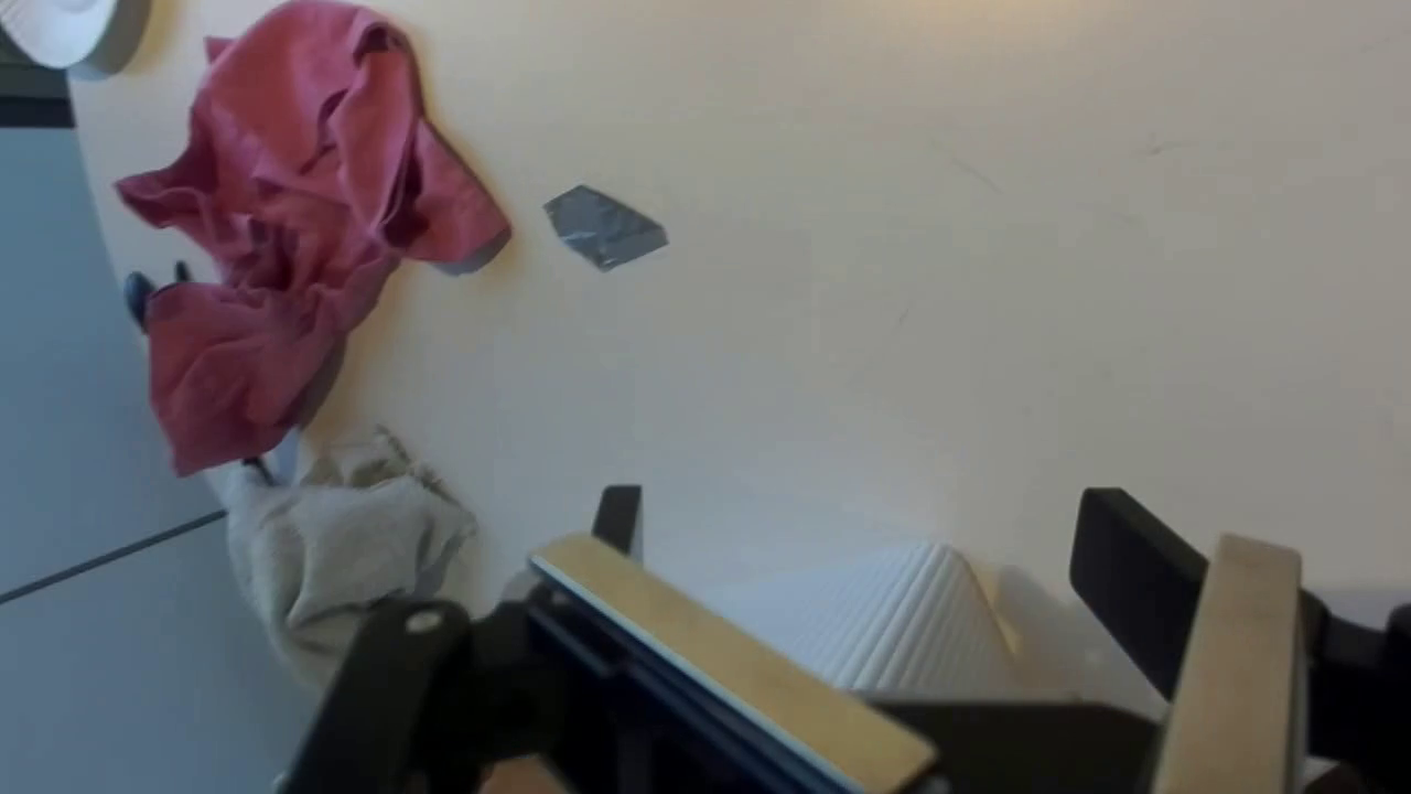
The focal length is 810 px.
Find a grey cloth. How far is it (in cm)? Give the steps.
Pixel: (340, 538)
Edges: (252, 606), (405, 455)
Apparent span = sqrt((405 - 252)^2 + (606 - 455)^2) = 215 px
Real span: about 14.7 cm
Distance = focal length * real span / apparent span = 810 * 14.7 / 215 = 55.4 cm
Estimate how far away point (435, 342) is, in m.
0.512
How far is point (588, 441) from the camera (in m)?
0.472
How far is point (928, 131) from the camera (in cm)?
33.4
